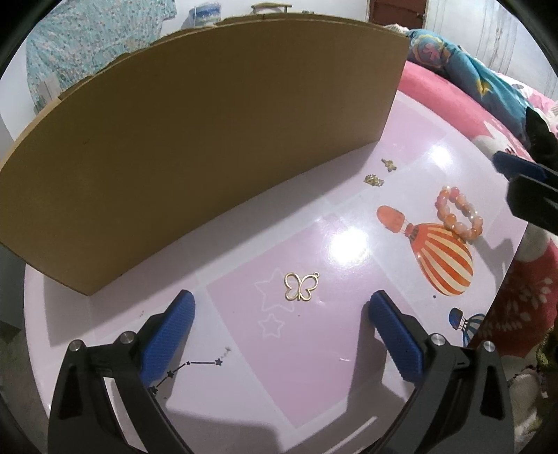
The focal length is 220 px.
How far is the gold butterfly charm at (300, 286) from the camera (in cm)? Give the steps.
True size ≈ 1.7 cm
Edges: (286, 286), (316, 286)
Size in pixels = 316 − 286 = 30 px
Distance from the camera = focal length × true size / size in pixels = 220 × 1.7 / 30 = 12.5 cm
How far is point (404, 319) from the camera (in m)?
0.08
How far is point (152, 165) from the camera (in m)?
0.08
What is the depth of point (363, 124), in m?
0.15
